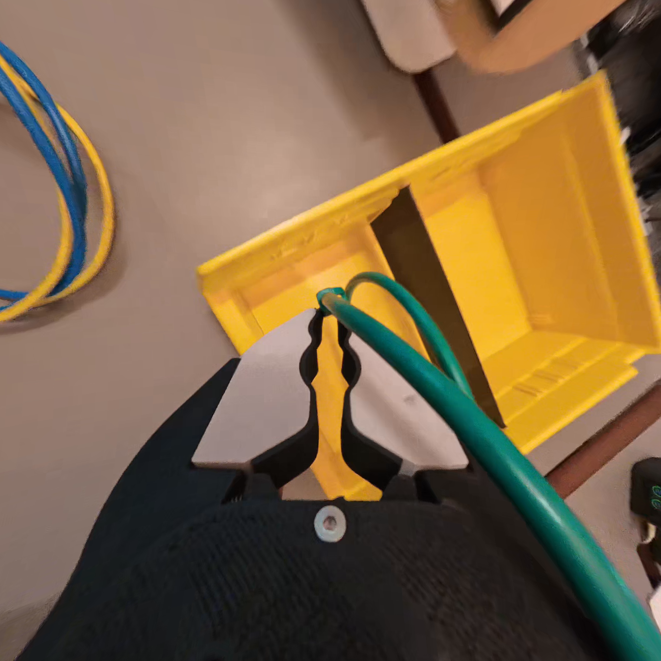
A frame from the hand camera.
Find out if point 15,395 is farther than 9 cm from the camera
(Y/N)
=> Y
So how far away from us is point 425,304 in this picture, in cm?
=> ~23.4 cm
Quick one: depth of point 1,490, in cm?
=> ~21.9 cm
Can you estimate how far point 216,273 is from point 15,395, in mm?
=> ~207 mm
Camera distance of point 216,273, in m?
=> ~0.152 m
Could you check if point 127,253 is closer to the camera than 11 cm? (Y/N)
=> N
